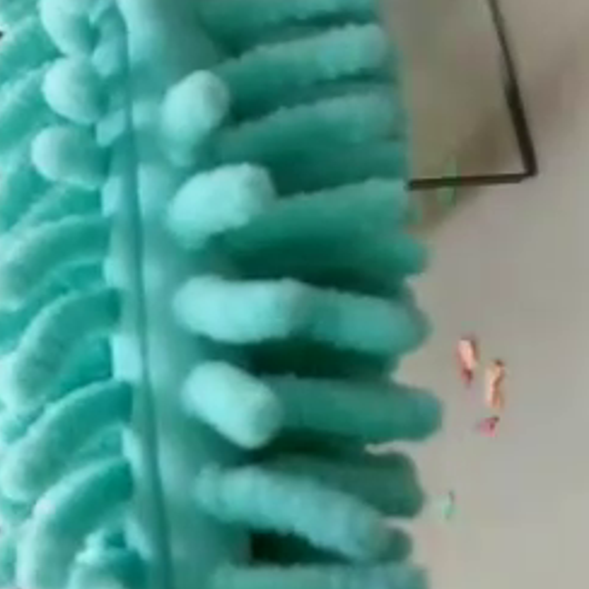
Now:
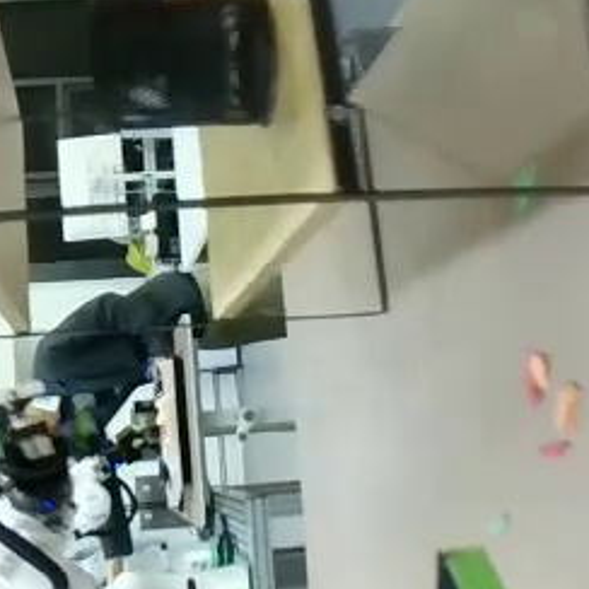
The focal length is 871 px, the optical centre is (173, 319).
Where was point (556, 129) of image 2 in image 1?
[472, 122]
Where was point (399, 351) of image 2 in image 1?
hidden
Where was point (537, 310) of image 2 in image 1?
[468, 298]
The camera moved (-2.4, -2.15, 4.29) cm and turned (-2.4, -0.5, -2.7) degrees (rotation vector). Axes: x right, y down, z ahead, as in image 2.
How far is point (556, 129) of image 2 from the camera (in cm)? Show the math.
In image 1: (472, 122)
Lens distortion: too large to triangulate
Estimated depth: about 46.2 cm
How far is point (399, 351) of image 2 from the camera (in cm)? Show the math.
In image 1: hidden, so can't triangulate
Estimated depth: about 76.1 cm
